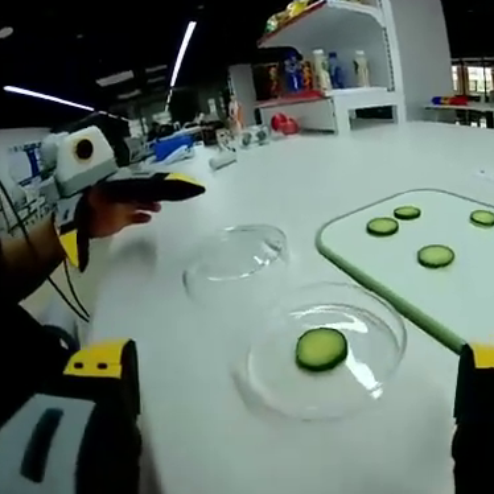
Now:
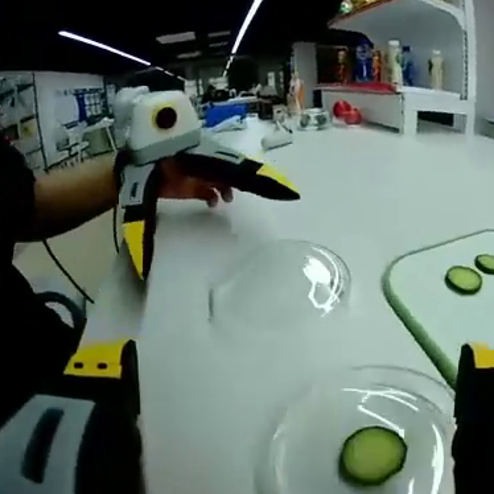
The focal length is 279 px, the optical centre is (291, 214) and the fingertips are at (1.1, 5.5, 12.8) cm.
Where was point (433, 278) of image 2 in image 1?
[357, 230]
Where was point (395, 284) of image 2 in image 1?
[325, 240]
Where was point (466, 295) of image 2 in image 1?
[385, 236]
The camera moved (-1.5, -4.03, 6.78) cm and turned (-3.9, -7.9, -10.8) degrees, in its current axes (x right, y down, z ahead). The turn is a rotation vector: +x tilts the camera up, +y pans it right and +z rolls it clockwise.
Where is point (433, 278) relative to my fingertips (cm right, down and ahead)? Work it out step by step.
Same point in image 1: (357, 230)
Lens distortion: too large to triangulate
Depth by eye ~ 20.8 cm
Right of the camera ~ 11.9 cm
Down from the camera ~ 5.3 cm
From the fingertips = (right, down, depth) - fingertips = (11.9, 5.3, 20.8) - (1.1, 5.5, 12.8) = (10.8, -0.2, 8.0) cm
Between the fingers? no
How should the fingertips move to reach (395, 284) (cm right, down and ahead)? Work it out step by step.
Same point in image 1: (325, 240)
Lens distortion: too large to triangulate
Depth by eye ~ 20.8 cm
Right of the camera ~ 8.3 cm
Down from the camera ~ 5.6 cm
From the fingertips = (right, down, depth) - fingertips = (8.3, 5.6, 20.8) - (1.1, 5.5, 12.8) = (7.2, 0.1, 8.0) cm
Between the fingers? no
